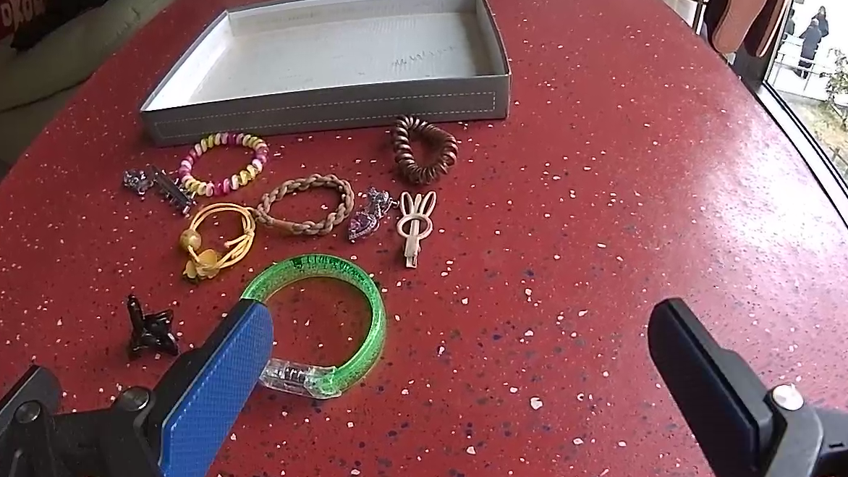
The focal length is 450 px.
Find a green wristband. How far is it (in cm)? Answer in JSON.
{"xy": [283, 373], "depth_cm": 16.7}
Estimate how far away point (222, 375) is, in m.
0.079
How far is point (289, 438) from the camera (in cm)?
15.8
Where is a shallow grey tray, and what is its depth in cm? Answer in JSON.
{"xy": [352, 56], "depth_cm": 38.9}
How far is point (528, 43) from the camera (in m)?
0.412
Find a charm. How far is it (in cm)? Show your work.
Position in the image: (380, 203)
Edges: (355, 241), (384, 192)
Size in the image = √((384 − 355)² + (241 − 192)²) = 57 px
Physical size ≈ 3.2 cm
Depth = focal length × physical size ÷ size in the image = 450 × 3.2 ÷ 57 = 25.3 cm
